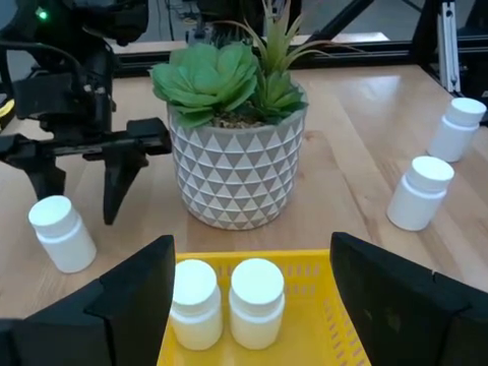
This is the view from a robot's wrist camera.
Relative to the fingertips, the closer of the bright yellow shallow plastic basket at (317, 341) and the bottle at (419, 193) is the bright yellow shallow plastic basket.
